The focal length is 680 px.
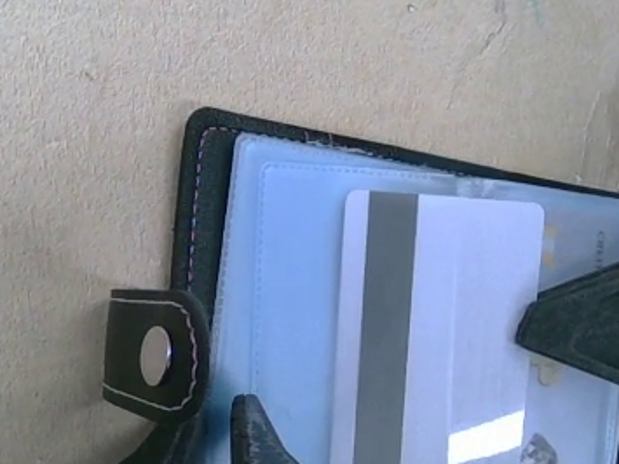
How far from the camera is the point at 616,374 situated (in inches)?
6.70

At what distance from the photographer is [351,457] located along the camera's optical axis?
16.1 cm

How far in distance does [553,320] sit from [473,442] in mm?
38

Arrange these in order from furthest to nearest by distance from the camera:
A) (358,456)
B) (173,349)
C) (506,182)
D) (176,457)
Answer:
(506,182) → (358,456) → (173,349) → (176,457)

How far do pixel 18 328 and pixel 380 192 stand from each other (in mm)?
88

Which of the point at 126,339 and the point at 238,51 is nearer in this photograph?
the point at 126,339

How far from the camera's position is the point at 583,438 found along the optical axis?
7.91 inches

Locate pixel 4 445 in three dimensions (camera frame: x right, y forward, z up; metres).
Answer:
(-0.061, 0.128, -0.043)

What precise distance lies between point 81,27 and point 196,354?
0.239ft

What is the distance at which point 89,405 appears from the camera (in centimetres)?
13.8

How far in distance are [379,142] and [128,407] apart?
0.090 m

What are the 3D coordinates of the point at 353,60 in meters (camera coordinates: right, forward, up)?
(0.011, 0.177, 0.043)

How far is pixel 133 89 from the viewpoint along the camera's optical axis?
0.476 feet

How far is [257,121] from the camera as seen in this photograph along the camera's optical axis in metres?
0.155

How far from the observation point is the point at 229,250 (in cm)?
14.7

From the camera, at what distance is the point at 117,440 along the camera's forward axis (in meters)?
0.141

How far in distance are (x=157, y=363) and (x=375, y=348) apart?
5.9 centimetres

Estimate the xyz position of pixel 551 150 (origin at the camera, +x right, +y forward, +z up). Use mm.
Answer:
(73, 216, 24)

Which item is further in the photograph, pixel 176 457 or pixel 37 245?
pixel 37 245

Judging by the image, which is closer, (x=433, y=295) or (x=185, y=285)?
(x=185, y=285)

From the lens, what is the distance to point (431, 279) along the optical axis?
0.172 metres

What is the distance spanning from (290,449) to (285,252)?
0.045 metres

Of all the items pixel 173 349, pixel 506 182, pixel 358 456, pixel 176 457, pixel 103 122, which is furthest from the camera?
pixel 506 182
